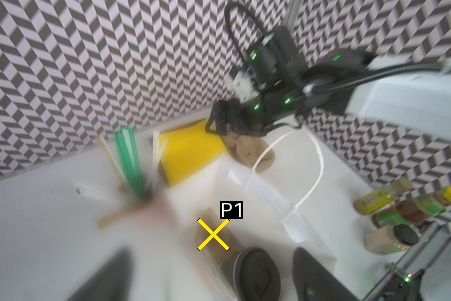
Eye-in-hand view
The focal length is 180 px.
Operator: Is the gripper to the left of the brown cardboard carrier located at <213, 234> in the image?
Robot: yes
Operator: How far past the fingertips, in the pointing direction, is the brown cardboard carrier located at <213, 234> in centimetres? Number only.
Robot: 25.3
